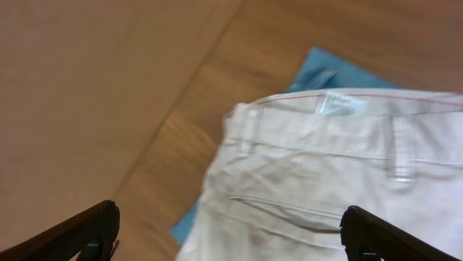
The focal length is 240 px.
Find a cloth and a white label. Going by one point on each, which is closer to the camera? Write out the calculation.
Cloth: at (327, 72), depth ≈ 31.8 cm
White label: at (338, 105), depth ≈ 22.6 cm
Compare the depths: 22.6 < 31.8
Closer: white label
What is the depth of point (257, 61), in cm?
35.6
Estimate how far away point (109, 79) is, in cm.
35.5
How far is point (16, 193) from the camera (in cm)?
34.9
